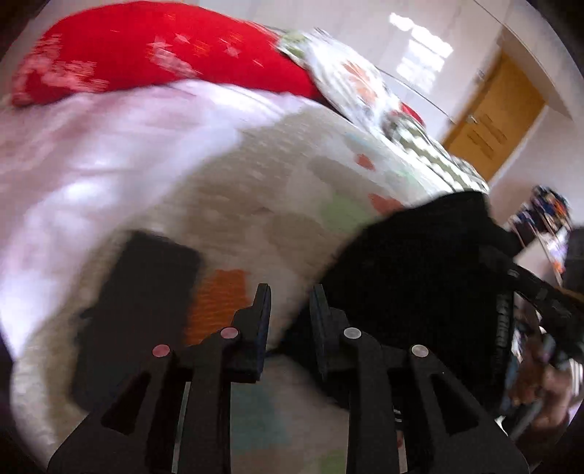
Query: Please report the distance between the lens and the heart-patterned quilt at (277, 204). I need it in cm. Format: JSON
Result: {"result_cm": 26.1}
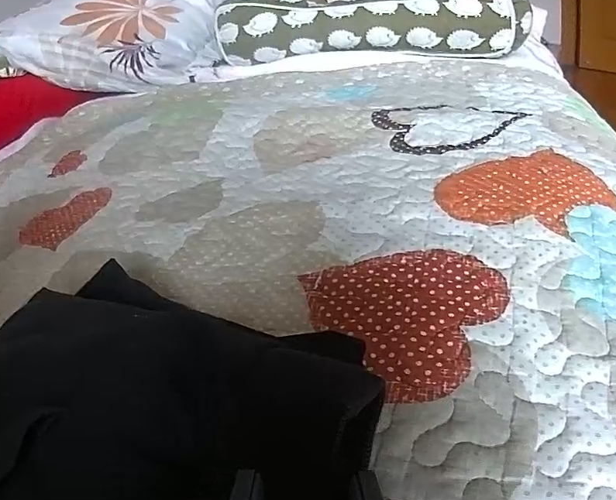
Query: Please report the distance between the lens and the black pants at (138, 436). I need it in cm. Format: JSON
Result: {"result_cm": 12.3}
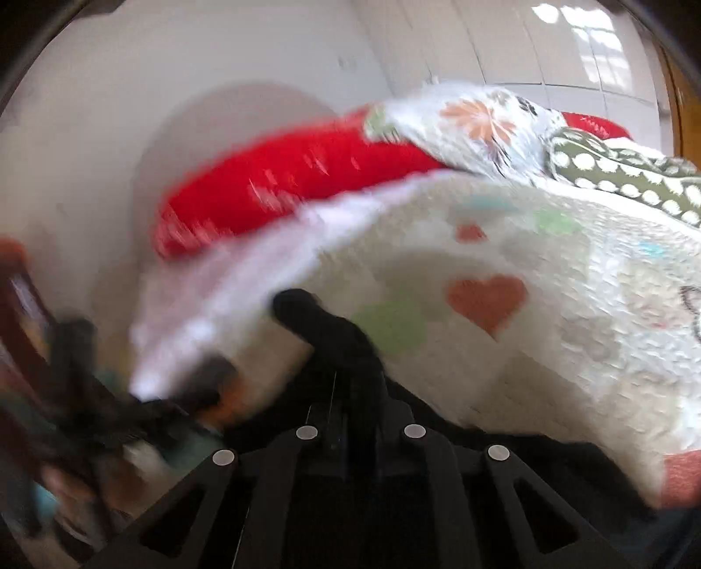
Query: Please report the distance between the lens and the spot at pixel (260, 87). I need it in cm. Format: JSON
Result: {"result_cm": 111.6}
